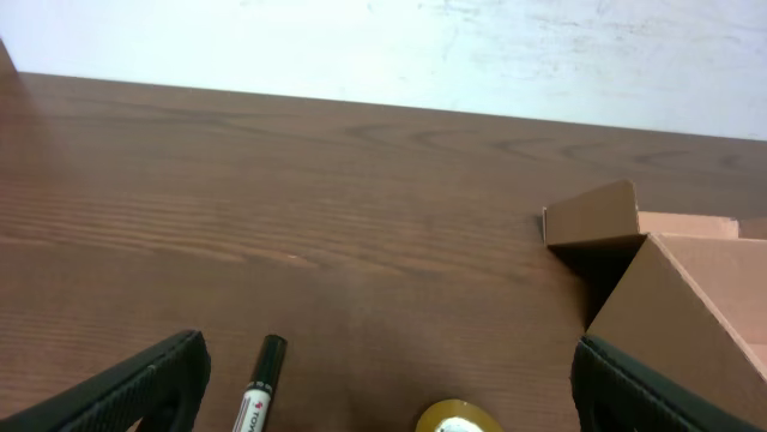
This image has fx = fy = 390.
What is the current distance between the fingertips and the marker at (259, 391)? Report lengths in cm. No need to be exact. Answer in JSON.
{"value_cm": 17}
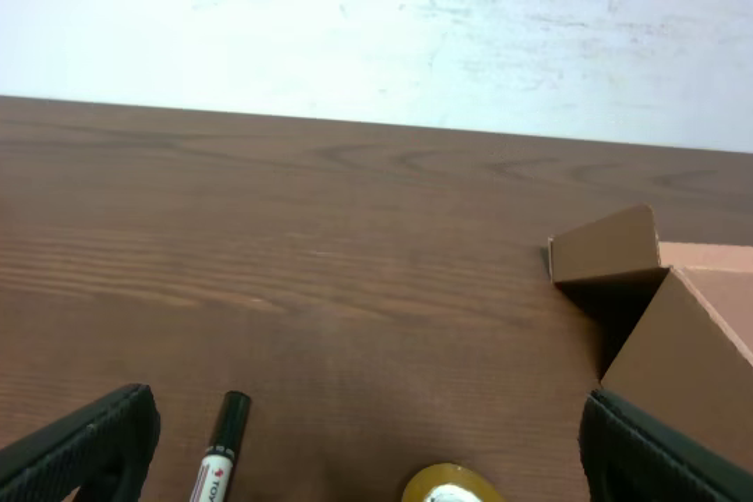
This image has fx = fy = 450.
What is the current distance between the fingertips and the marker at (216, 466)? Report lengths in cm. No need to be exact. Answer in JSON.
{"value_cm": 16}
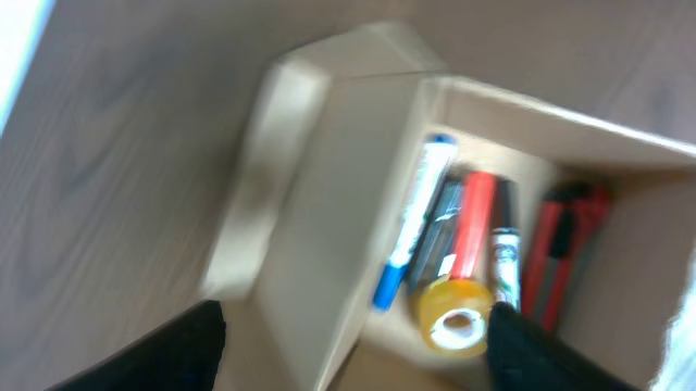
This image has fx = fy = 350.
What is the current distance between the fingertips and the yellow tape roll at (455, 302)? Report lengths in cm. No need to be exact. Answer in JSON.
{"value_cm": 16}
